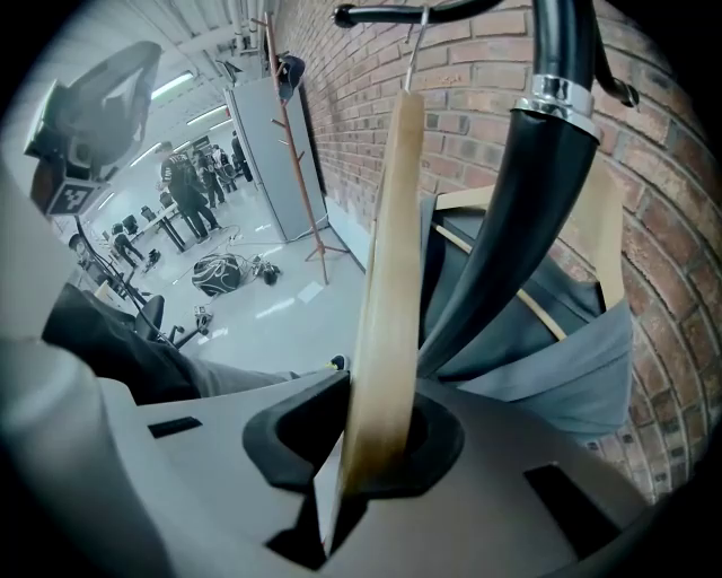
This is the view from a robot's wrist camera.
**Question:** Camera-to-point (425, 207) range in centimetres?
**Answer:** Point (425, 207) sits 24.5 cm from the camera.

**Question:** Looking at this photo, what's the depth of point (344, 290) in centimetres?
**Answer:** The z-distance from the camera to point (344, 290) is 126.6 cm.

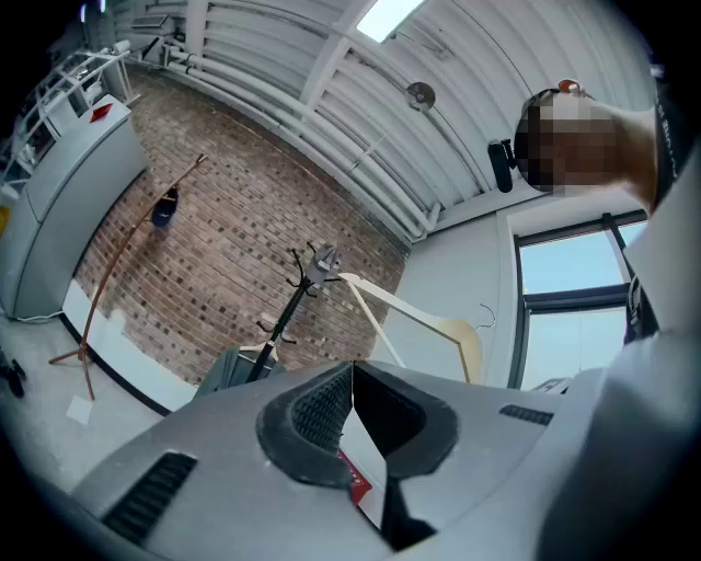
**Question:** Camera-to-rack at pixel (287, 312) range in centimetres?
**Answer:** The rack at pixel (287, 312) sits 93.8 cm from the camera.

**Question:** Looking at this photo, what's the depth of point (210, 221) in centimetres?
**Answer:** The z-distance from the camera to point (210, 221) is 96.7 cm.

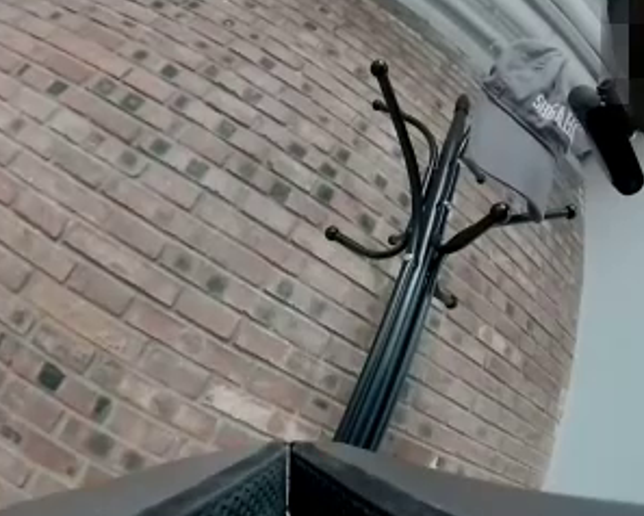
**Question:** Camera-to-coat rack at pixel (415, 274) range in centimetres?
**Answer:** The coat rack at pixel (415, 274) sits 40.0 cm from the camera.

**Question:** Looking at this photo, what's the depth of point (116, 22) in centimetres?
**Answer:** The z-distance from the camera to point (116, 22) is 61.0 cm.

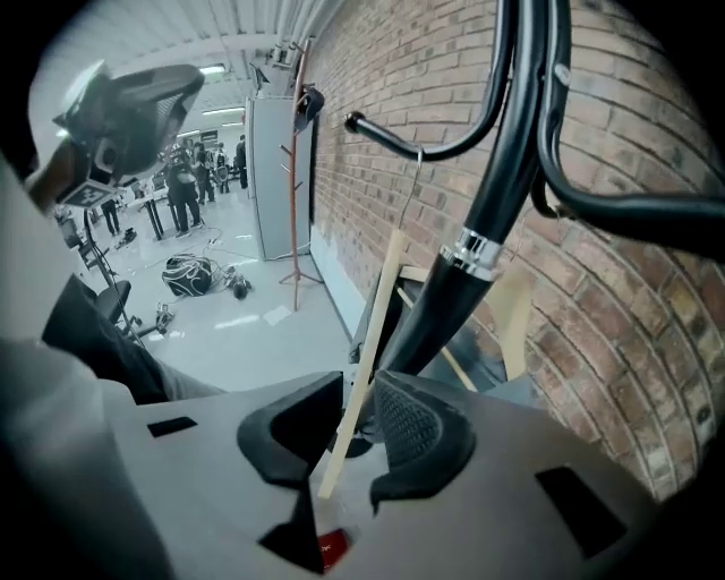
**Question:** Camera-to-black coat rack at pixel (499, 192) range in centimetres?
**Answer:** The black coat rack at pixel (499, 192) sits 8.0 cm from the camera.

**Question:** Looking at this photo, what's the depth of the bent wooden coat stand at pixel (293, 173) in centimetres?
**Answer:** The z-distance from the camera to the bent wooden coat stand at pixel (293, 173) is 87.2 cm.

